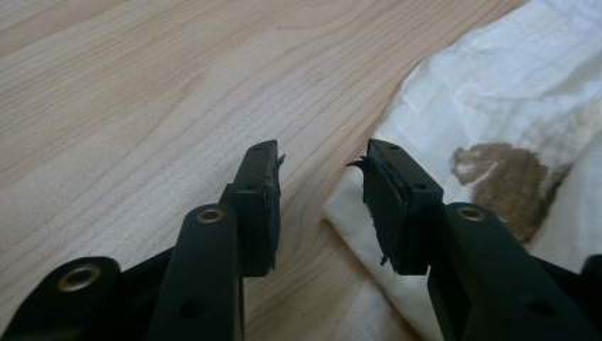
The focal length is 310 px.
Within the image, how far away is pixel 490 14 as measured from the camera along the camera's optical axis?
0.16 m

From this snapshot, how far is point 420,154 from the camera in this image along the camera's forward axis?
13.3cm

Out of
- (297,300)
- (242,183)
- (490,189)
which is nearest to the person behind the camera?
(242,183)

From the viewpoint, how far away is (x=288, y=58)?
142 millimetres

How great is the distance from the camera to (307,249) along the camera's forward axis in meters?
0.12

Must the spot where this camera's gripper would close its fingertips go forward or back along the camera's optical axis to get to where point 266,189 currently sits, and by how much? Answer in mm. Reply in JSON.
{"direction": "back", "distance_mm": 31}

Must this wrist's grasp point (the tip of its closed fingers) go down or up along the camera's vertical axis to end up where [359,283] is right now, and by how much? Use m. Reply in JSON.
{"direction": "down", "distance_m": 0.040}

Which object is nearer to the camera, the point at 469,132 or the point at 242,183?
the point at 242,183

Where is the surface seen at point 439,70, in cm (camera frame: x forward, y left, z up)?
(14.8, -6.7, 4.8)

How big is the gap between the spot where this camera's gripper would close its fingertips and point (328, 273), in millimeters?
36

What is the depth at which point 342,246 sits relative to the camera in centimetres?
11.8

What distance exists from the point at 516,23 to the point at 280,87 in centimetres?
13.3

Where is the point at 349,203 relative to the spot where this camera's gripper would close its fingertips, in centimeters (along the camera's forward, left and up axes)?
(1.2, -1.0, -1.1)

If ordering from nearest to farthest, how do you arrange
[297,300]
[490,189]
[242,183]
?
[242,183] → [297,300] → [490,189]

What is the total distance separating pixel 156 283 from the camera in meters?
0.07

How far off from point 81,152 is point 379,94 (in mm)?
127

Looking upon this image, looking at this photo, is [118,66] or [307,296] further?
[118,66]

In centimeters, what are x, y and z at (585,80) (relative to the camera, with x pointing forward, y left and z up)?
(15.5, -14.4, 4.6)

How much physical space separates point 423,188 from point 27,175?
0.456 feet

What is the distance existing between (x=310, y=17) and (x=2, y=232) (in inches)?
6.02

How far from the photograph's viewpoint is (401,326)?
0.363 ft

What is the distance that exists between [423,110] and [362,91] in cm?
2.9

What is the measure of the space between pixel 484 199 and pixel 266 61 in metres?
0.11

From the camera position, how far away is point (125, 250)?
0.361 feet

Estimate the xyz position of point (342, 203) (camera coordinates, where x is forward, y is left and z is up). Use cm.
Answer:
(12.3, -1.7, -1.3)

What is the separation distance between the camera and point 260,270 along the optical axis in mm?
81

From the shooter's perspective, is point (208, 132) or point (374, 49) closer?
point (208, 132)
